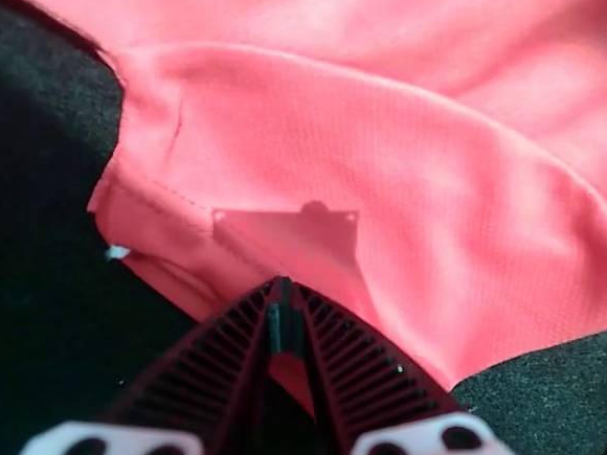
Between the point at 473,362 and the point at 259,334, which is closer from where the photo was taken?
the point at 259,334

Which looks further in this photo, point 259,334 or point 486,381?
point 486,381

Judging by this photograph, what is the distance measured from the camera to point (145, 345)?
157 mm

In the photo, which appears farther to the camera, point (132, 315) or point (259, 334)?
point (132, 315)

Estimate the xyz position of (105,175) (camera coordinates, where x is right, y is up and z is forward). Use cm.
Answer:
(-5.6, 1.5, 13.4)

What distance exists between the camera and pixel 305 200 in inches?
5.47

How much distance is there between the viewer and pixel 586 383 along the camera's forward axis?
162mm

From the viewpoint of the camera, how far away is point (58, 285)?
0.493 feet

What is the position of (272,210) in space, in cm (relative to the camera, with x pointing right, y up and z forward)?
(-0.9, 0.5, 13.9)

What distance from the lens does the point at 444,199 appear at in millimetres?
137

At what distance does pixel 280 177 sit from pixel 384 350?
0.194 feet

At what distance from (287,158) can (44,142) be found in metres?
0.068

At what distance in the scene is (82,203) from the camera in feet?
0.460

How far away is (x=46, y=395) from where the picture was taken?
0.167 metres

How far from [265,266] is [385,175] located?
0.143 feet

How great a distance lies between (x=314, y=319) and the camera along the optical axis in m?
0.114

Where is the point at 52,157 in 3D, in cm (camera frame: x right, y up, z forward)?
(-7.1, 2.0, 13.5)

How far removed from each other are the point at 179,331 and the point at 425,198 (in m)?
0.087

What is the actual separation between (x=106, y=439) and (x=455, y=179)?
107 mm

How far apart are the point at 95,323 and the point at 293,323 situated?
0.073 metres

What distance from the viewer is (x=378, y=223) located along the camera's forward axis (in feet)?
0.459
